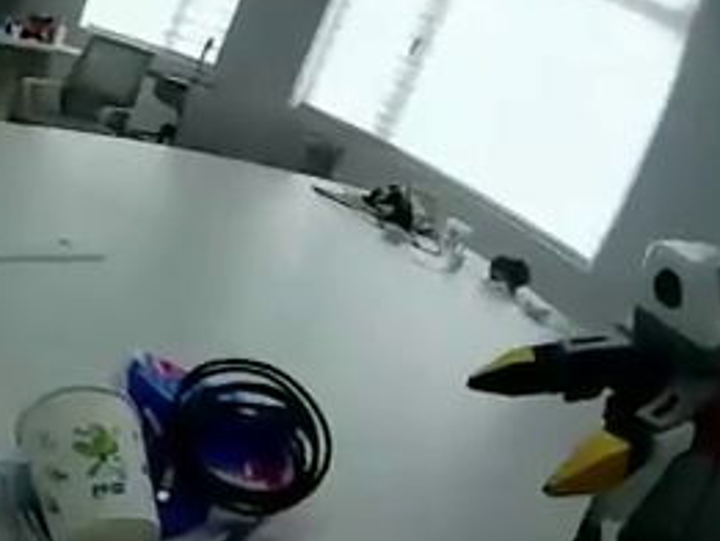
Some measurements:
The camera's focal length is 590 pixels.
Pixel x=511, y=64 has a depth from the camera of 249.3 centimeters.
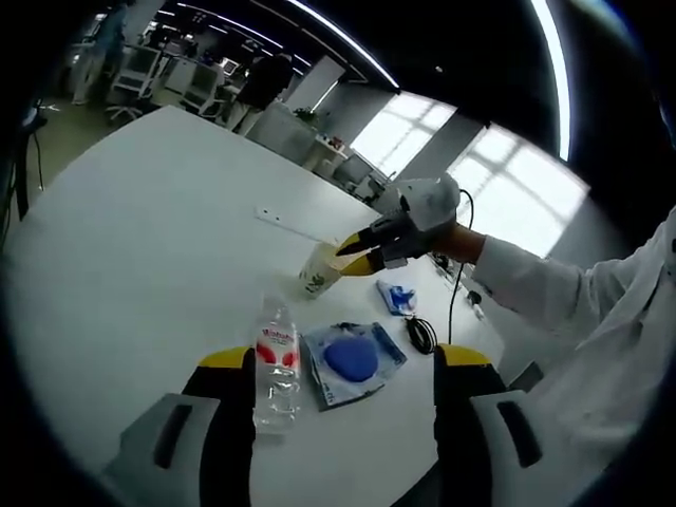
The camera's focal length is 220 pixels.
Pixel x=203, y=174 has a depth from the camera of 42.2 centimeters.
